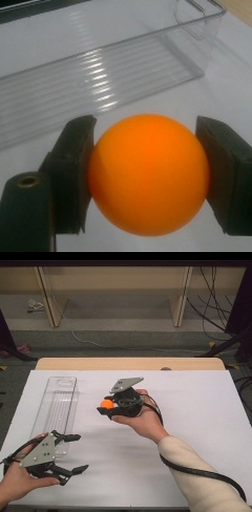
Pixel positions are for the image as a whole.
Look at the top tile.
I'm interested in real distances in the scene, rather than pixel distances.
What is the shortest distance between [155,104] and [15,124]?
130 mm

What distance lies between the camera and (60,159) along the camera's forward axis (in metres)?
0.071

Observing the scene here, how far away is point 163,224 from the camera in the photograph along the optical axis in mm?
76

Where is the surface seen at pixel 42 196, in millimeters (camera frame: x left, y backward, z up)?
(19, -61, -16)

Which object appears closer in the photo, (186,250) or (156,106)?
(186,250)

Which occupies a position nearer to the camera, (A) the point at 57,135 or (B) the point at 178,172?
(B) the point at 178,172

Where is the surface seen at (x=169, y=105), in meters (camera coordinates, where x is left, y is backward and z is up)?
(-0.043, -0.259, 0.020)

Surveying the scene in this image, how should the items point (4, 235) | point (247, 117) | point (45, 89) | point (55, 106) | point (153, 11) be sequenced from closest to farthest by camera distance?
1. point (4, 235)
2. point (45, 89)
3. point (55, 106)
4. point (247, 117)
5. point (153, 11)

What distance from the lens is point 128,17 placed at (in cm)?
29.8

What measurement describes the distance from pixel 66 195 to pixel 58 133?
174 mm

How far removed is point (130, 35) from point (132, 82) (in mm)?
105

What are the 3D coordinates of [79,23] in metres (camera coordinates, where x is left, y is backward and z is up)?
(0.049, -0.277, 0.109)

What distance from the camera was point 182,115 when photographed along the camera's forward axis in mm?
252

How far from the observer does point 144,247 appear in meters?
0.182

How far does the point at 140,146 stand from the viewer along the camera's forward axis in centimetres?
7.2

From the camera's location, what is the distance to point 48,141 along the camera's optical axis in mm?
232

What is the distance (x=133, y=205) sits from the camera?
0.074 metres

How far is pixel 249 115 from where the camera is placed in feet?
0.826

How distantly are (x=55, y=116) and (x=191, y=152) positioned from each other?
17.9cm

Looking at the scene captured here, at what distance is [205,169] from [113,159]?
0.028m

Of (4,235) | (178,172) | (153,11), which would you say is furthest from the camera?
(153,11)

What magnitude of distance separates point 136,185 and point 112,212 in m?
0.013

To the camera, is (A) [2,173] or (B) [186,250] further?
(A) [2,173]
